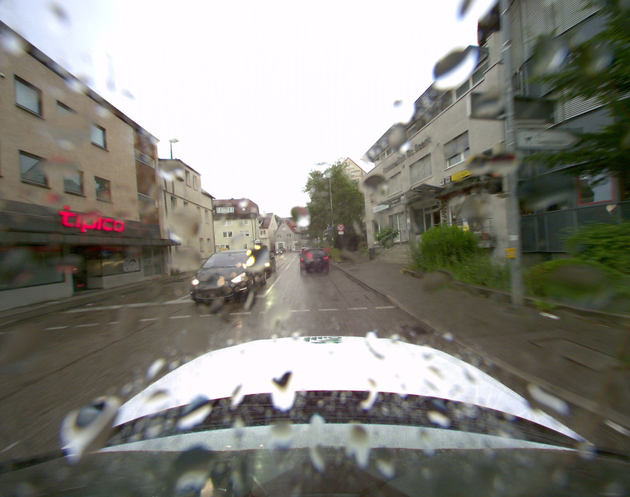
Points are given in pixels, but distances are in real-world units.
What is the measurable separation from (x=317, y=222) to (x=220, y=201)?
35.7 m

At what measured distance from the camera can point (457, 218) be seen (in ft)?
45.6

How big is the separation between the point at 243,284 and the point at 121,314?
3.41 meters

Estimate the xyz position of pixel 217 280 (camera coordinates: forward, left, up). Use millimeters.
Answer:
(6744, 2905, -935)

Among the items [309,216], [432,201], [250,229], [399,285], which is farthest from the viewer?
[250,229]

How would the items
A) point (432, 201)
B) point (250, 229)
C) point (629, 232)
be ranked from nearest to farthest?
1. point (629, 232)
2. point (432, 201)
3. point (250, 229)

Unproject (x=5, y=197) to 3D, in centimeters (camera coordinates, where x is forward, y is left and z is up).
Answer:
(790, 1052, 165)

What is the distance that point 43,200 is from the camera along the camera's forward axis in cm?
908

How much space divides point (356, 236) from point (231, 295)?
21.3 metres

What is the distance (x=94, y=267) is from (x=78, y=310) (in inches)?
196

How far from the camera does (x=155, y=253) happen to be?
1604cm

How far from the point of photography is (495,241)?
36.2 feet

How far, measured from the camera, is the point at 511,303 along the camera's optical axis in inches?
189

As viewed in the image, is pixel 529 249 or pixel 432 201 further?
pixel 432 201

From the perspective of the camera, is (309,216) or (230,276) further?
(309,216)

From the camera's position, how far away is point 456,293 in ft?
20.5

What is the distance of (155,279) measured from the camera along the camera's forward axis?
15.0 meters

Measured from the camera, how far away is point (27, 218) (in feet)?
24.8

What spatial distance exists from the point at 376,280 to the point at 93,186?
13.9m

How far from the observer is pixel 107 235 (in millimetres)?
10598

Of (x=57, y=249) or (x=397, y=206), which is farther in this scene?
(x=397, y=206)

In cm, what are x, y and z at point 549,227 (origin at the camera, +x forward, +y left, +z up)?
(1011, -985, 81)

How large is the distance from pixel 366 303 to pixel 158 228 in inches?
545
